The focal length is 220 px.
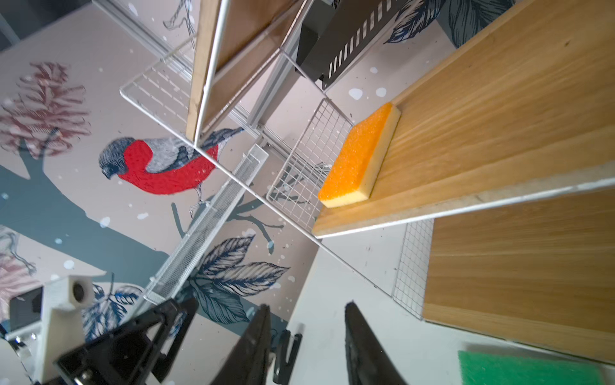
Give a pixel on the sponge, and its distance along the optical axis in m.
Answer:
(528,367), 0.223 m

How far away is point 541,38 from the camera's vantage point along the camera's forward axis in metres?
0.14

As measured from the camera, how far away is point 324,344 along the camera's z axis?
480 millimetres

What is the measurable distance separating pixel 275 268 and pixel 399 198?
0.63 meters

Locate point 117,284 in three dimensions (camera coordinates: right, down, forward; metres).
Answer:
(-0.466, 0.218, 0.529)

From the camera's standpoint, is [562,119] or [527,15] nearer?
[562,119]

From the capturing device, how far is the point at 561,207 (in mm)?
277

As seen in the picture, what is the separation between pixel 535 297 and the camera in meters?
0.25

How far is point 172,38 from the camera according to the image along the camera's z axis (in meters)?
0.67

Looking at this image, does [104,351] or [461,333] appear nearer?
[104,351]

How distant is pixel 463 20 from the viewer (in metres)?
0.35

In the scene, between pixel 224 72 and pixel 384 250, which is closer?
pixel 224 72

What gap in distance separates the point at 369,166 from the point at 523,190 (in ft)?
0.40

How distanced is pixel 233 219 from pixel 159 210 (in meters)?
0.20

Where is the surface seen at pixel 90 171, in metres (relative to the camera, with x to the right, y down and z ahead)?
(-0.553, -0.043, 0.551)

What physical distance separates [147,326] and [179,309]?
27mm

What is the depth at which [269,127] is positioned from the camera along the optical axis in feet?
2.54

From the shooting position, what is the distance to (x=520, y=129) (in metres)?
0.12
